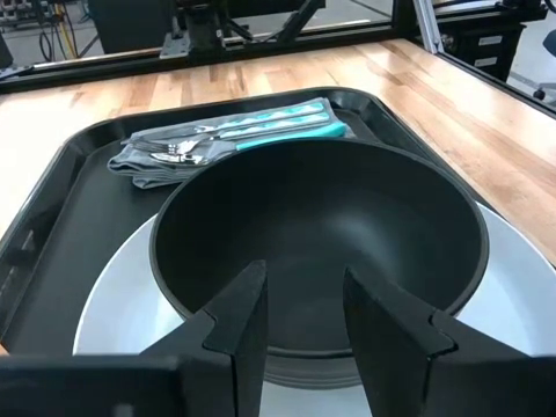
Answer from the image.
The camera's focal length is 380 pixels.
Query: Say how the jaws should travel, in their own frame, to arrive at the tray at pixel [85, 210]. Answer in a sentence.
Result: The fingertips will meet the tray at pixel [85, 210] after a gripper-frame move of 18.5 cm to the left, 6.1 cm down and 23.0 cm forward.
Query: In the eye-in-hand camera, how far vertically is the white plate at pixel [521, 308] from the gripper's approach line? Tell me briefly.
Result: Target offset 6.0 cm down.
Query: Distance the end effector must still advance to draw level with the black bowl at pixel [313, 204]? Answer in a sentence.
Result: I'd say 13.6 cm.
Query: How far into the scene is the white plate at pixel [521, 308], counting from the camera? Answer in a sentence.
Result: It's 19.7 cm away.
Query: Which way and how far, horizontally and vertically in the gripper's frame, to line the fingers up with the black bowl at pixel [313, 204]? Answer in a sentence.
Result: It's 1.6 cm to the right and 2.4 cm down in the gripper's frame.
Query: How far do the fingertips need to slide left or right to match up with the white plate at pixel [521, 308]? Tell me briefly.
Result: Around 12.2 cm to the right.
